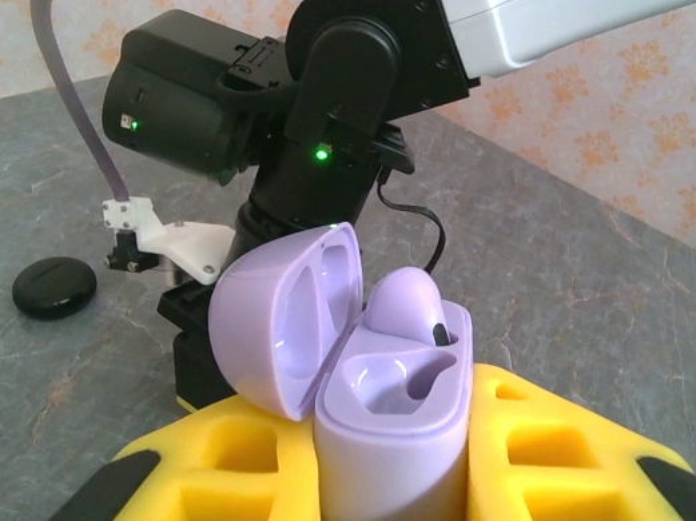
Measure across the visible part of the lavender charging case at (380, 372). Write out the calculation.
True span ≈ 3.4 cm
Edge pixels: (222, 372), (472, 372)
Span in the image = 472 - 222 = 250 px
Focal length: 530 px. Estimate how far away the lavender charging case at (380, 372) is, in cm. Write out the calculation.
Distance from the camera = focal length * true span / span in the image = 530 * 3.4 / 250 = 7.2 cm
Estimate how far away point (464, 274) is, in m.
0.487
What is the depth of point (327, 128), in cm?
20.9
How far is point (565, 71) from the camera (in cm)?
67.9
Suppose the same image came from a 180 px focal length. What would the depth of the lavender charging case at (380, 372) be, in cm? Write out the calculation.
Distance from the camera = focal length * true span / span in the image = 180 * 3.4 / 250 = 2.4 cm
